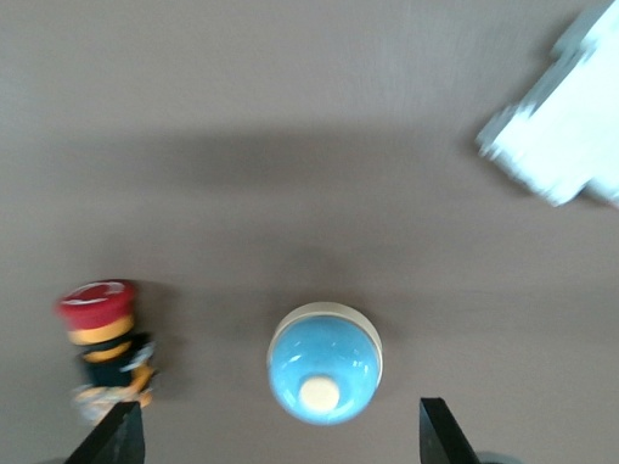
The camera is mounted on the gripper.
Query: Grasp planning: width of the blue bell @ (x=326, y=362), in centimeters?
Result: 6.2
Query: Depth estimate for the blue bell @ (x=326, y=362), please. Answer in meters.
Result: 0.234
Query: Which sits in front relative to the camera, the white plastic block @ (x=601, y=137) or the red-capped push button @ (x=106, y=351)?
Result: white plastic block
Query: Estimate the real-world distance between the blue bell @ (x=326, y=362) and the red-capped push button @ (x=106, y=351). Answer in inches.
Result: 4.8
